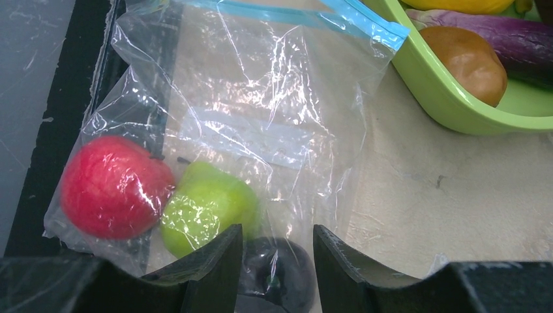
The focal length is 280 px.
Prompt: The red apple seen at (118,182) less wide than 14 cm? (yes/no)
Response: Yes

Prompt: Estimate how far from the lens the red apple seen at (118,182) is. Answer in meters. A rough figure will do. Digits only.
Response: 0.19

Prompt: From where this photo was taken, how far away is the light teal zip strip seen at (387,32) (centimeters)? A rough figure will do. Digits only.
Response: 18

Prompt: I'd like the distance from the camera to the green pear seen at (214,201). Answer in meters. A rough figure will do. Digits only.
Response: 0.19

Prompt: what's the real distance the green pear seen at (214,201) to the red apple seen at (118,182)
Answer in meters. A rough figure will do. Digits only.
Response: 0.07

